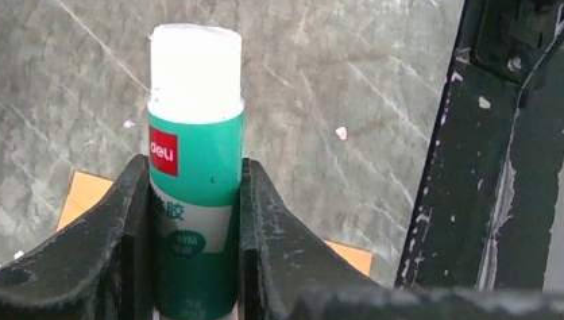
Query: Determine whether point column 343, row 118 is positioned farther from the camera than point column 555, row 14. Yes or no?
Result: no
Query: Based on this photo, what's the distance between point column 298, row 16 and point column 366, row 138 in metres? Digits only.
Result: 0.108
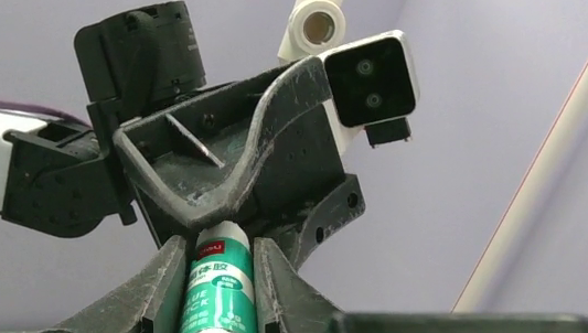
Query: Determine whether point column 399, row 305 is positioned farther from the camera than point column 188, row 88. Yes or no?
Result: yes
Query: Based on this photo, what's the distance between point column 188, row 88 and point column 230, row 21 in metres? Digits only.
Result: 0.507
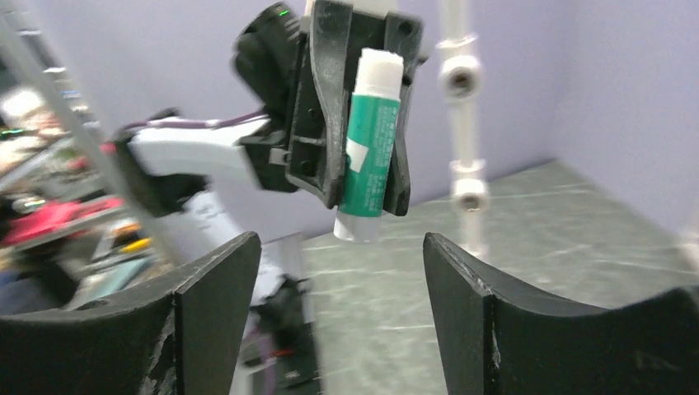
Query: Determine whether point column 180, row 335 is positioned farther from the camera than point column 589, row 85. Yes or no?
Result: no
Query: Based on this photo, what's the distance between point column 421, row 225 and point column 589, row 85 in metres? Digits only.
Result: 0.487
